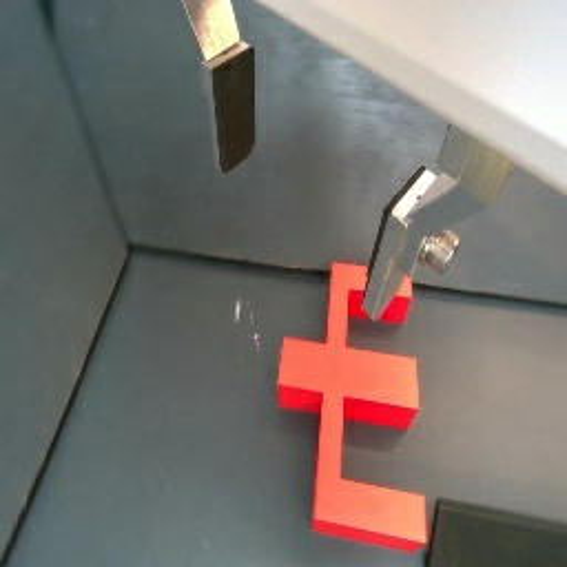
Q: The surface at <499, 475> or the surface at <127, 165>, farther from camera?
(A) the surface at <127, 165>
(B) the surface at <499, 475>
A: A
Q: How far back from the lens is the surface at <475, 151>?
(A) 7 inches
(B) 2 inches
(C) 14 inches
(D) 3 inches
A: D
Q: depth from camera for the surface at <262, 483>
(A) 4 inches
(B) 6 inches
(C) 10 inches
(D) 15 inches
A: C
Q: How far into the scene is the surface at <29, 455>, counting from the camera?
(A) 78 inches
(B) 19 inches
(C) 10 inches
(D) 39 inches
A: C
Q: Which is nearer to us in this shot, the surface at <69, 129> or the surface at <417, 435>?
(A) the surface at <69, 129>
(B) the surface at <417, 435>
A: B
Q: I need the actual distance from the surface at <262, 483> to the surface at <499, 475>, not the on-screen one.
(A) 2 inches
(B) 4 inches
(C) 1 inch
(D) 7 inches
A: D
